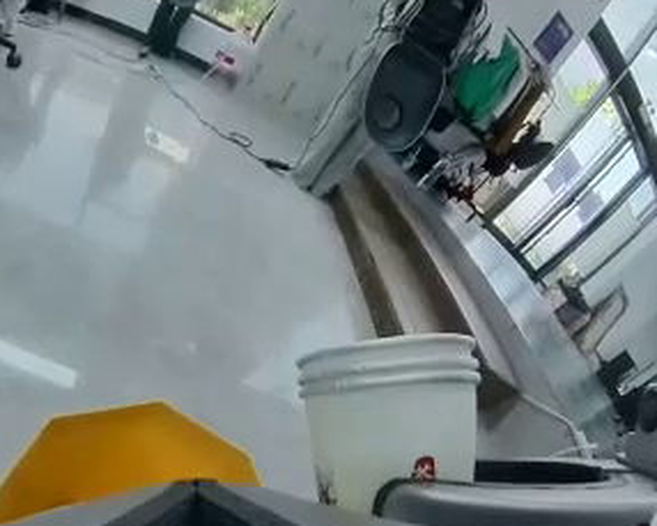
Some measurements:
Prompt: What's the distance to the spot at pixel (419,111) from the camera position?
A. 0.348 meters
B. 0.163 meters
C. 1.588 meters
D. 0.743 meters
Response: C. 1.588 meters

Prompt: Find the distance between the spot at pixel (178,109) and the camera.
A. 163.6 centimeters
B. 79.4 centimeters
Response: A. 163.6 centimeters

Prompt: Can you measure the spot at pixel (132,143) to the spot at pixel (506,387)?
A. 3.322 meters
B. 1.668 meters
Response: B. 1.668 meters

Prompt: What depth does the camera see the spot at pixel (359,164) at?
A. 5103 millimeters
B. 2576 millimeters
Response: B. 2576 millimeters

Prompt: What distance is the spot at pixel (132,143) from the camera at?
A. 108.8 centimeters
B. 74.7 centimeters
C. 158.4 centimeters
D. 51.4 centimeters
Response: A. 108.8 centimeters

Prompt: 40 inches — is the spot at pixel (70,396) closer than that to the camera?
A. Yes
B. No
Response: A. Yes

